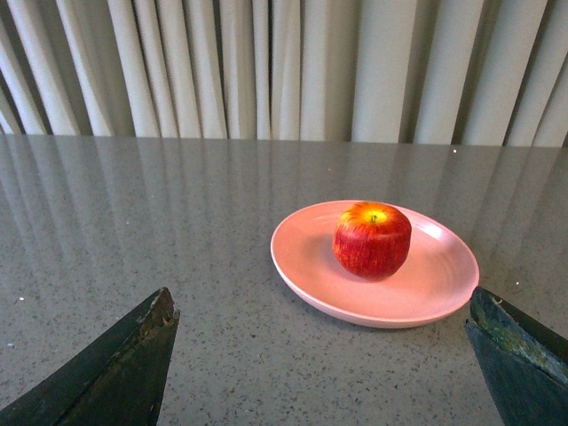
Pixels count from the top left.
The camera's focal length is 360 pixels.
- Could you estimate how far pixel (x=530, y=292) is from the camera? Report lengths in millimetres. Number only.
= 331
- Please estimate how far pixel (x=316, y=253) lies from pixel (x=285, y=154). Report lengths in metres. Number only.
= 0.326
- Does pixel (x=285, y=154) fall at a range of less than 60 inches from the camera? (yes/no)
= Yes.
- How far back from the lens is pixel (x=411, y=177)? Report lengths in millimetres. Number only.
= 572
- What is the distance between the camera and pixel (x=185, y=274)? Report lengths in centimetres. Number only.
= 34.6
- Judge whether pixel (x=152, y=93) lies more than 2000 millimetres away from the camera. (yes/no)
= No.
